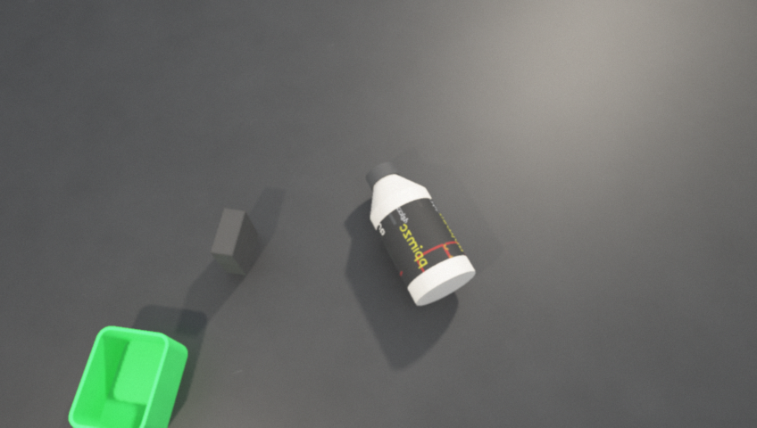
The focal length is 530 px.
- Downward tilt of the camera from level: 66°
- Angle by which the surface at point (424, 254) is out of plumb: 73°
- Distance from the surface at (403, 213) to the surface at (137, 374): 0.264 metres
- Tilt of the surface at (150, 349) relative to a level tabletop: 0°
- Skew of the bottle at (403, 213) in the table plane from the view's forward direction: 26°
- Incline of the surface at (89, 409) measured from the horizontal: 90°
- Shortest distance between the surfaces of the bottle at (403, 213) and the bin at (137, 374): 0.193 metres
